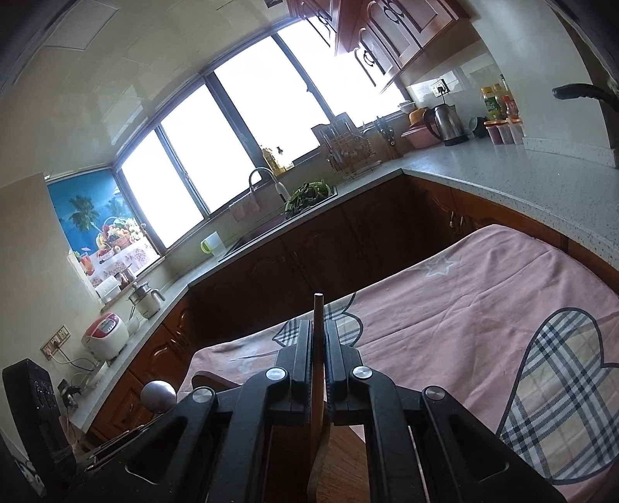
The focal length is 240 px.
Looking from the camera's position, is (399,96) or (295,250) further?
(399,96)

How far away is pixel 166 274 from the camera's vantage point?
1926 mm

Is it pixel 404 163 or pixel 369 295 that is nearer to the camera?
pixel 369 295

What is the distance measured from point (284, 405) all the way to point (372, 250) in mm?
1195

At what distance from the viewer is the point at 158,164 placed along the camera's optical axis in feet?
5.71

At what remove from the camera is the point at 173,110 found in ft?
5.01

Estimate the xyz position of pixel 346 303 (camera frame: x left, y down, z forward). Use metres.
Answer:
(-0.060, 0.071, 0.442)

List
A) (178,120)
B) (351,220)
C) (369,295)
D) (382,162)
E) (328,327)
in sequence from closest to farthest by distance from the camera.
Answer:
(328,327)
(369,295)
(351,220)
(382,162)
(178,120)

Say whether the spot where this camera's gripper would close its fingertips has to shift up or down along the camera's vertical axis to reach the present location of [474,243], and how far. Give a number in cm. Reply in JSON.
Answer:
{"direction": "up", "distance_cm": 7.8}

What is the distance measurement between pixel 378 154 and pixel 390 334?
1.33 m

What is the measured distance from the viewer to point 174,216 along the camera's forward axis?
6.413 ft

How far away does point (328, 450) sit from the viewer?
0.10 meters

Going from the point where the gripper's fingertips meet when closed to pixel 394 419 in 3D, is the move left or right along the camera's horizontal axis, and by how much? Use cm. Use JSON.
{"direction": "right", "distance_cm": 2.2}

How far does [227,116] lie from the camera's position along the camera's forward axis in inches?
61.81

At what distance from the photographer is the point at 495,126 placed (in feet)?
1.88

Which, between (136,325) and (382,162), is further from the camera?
(382,162)

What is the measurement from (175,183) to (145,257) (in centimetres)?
75.0

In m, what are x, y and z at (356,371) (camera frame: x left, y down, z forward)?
(-0.015, 0.038, 0.078)

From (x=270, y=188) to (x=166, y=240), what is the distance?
1.29 metres

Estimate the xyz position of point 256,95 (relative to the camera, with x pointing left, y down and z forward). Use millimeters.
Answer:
(464, -1359, 1515)

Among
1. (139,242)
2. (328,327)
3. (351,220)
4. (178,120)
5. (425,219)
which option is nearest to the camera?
(328,327)

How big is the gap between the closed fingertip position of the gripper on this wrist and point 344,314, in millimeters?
300

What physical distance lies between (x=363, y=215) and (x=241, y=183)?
1174 mm

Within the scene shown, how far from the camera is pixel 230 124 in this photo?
160.0cm

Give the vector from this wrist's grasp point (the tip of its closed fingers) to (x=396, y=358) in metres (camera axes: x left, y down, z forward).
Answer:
(-0.104, 0.083, 0.149)

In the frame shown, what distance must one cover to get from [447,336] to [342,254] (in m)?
0.99

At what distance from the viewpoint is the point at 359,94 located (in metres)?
1.47
